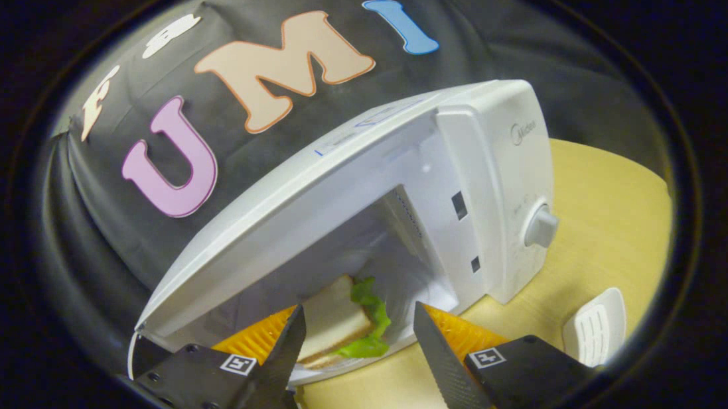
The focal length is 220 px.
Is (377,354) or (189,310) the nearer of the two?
(189,310)

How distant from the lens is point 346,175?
4.29 inches

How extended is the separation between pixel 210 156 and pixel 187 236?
259mm

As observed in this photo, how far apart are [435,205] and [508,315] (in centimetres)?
20.0

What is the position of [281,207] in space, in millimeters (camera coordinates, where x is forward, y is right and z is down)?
(102, -41, 1)

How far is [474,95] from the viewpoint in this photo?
95 millimetres

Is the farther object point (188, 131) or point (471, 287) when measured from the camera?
point (188, 131)

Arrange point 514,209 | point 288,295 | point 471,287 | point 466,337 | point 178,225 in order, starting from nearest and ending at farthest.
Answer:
point 466,337, point 514,209, point 471,287, point 288,295, point 178,225

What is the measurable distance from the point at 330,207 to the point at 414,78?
22.76 inches

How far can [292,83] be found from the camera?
0.394 meters

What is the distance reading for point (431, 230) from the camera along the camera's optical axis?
0.143 meters

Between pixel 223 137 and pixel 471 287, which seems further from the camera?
pixel 223 137

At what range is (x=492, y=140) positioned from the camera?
95mm

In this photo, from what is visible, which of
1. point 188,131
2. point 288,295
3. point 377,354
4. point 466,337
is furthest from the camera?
point 188,131

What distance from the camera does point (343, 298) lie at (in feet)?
0.696

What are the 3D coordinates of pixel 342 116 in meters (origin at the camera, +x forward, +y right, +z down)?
(0.465, -0.048, -0.238)

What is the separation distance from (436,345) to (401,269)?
183 mm

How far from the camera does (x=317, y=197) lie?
0.107 meters

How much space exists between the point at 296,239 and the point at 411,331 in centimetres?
18.1

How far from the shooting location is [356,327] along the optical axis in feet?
0.577

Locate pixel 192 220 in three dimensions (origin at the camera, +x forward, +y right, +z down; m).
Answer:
(0.416, -0.441, 0.036)

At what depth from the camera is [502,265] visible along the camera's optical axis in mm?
149

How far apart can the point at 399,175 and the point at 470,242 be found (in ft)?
0.307
